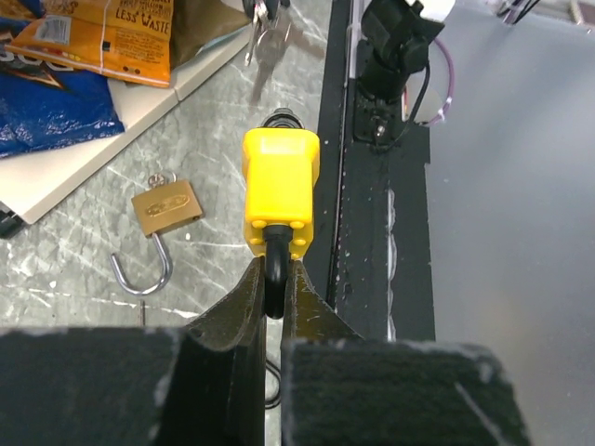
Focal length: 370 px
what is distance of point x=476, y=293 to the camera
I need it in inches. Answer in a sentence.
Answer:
From where the picture was taken, point x=476, y=293 is about 17.1 inches away.
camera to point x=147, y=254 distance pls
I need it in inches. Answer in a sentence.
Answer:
In this image, the depth of point x=147, y=254 is roughly 15.7 inches.
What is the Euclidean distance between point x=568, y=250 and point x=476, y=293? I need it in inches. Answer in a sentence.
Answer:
The segment joining point x=568, y=250 and point x=476, y=293 has a length of 6.4 inches.
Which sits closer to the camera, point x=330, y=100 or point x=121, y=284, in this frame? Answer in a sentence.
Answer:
When point x=330, y=100 and point x=121, y=284 are compared by distance to the camera, the closer is point x=121, y=284.
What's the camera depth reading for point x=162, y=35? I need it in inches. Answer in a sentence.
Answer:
Judging by eye, point x=162, y=35 is 17.5 inches from the camera.
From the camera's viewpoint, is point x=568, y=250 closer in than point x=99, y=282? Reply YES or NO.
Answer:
NO
